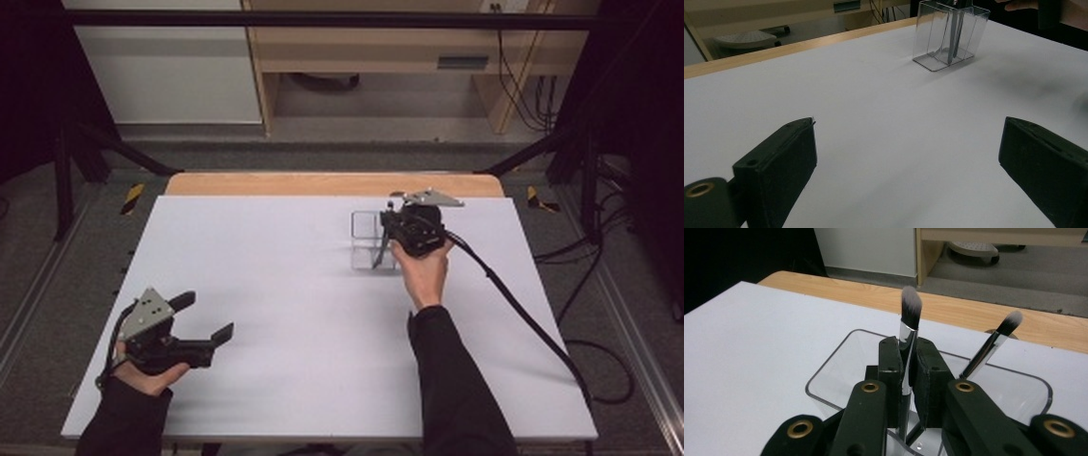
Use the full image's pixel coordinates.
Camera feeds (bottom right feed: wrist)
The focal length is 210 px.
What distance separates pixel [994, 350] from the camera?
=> 11.6 cm
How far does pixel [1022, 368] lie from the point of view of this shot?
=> 23.1 cm
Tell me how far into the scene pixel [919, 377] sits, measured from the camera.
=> 8.6 cm
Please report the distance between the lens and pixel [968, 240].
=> 118.8 cm
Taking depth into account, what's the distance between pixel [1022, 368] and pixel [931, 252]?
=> 149.2 cm
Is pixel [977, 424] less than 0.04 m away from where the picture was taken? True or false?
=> false
